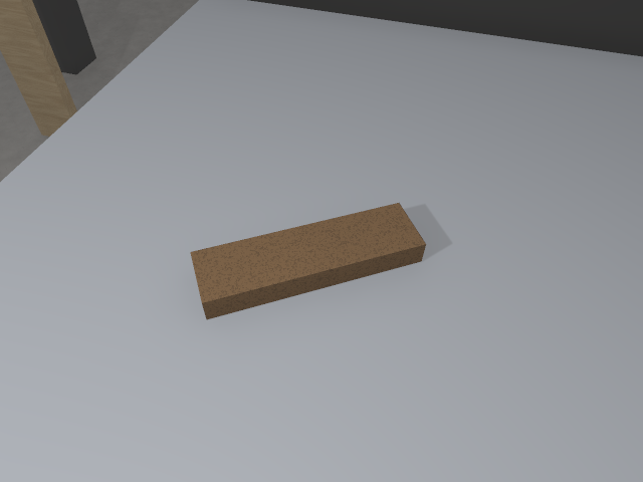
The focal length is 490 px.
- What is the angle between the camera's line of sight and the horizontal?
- 48°.
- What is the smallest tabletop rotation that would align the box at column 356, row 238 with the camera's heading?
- 69°.
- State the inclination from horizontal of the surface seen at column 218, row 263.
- 0°.
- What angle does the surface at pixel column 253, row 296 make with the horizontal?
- 90°.
